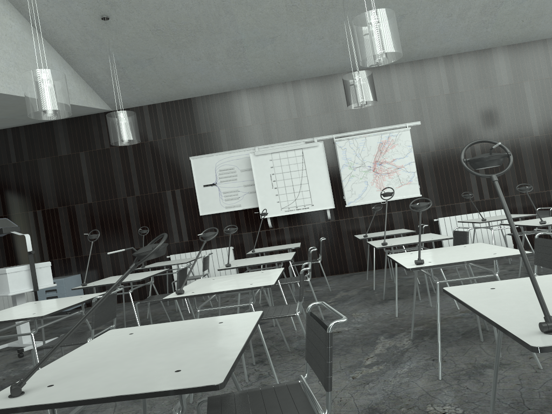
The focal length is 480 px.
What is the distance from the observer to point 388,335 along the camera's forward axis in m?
3.82

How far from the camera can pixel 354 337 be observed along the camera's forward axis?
3902mm

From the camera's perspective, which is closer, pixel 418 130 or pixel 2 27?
pixel 2 27

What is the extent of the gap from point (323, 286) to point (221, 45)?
12.3ft

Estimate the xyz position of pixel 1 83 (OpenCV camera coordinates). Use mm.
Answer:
(-2985, -1341, 5205)

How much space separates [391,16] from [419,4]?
3.01m

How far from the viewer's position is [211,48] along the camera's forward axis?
690 centimetres

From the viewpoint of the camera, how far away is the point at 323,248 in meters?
7.77

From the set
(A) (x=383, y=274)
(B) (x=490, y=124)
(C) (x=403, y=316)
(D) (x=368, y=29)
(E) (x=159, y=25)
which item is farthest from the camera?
(B) (x=490, y=124)

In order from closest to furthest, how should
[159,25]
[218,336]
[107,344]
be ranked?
[218,336], [107,344], [159,25]

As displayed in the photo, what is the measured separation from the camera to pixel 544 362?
2.78 metres

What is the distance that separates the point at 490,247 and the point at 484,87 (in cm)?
529

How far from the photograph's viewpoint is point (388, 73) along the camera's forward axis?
7.78 metres

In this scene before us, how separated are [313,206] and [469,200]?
2.47 meters

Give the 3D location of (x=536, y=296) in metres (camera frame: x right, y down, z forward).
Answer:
(0.89, 0.31, 1.63)

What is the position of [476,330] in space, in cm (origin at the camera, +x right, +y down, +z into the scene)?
(151, 93, 361)

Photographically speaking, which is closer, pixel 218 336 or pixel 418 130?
pixel 218 336

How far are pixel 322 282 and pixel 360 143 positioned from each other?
2.29 m

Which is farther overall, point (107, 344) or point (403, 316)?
point (403, 316)

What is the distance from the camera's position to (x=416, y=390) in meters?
2.66

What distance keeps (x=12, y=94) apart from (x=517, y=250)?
5278mm

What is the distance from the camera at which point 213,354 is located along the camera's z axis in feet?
4.85

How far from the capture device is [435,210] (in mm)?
7619
